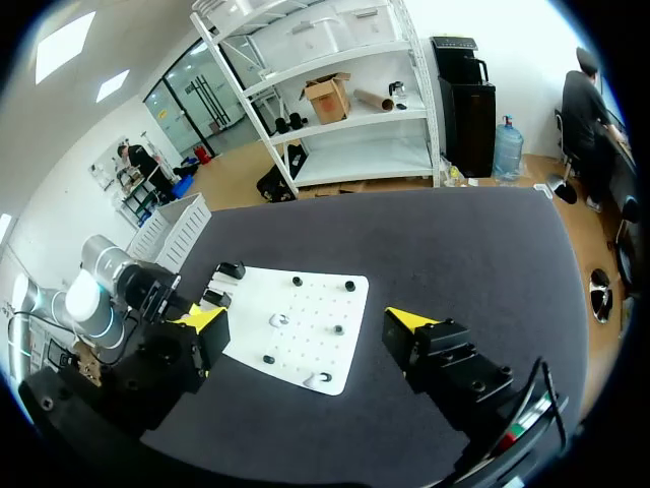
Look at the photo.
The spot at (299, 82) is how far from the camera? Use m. About 1.381 metres
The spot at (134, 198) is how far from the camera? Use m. About 2.836 metres
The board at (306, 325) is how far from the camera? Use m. About 0.267 metres
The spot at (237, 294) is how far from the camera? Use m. About 0.347 metres
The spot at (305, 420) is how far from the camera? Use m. About 0.185 metres
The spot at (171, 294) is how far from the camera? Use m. About 0.310 metres
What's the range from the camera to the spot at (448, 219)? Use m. About 0.292 metres
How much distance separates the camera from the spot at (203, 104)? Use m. About 3.060 metres
